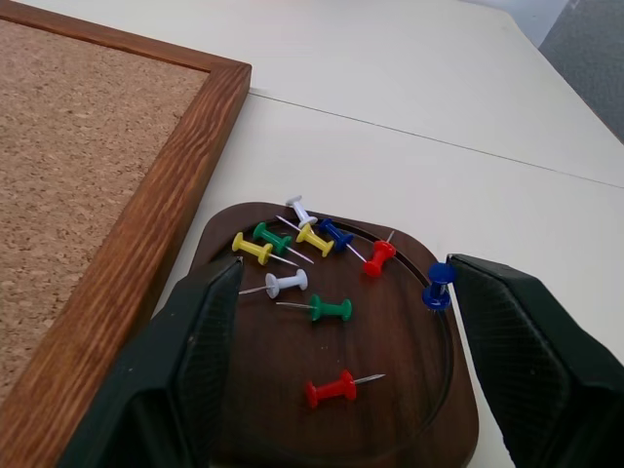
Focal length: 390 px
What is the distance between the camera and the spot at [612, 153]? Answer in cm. About 31.6 centimetres.
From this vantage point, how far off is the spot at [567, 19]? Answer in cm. About 56.5 centimetres.
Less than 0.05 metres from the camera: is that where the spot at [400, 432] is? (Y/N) N.
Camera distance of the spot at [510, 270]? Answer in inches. 3.4 inches.
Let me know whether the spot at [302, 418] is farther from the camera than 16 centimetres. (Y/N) N.
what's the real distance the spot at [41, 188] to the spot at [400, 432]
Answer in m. roughly 0.152 metres
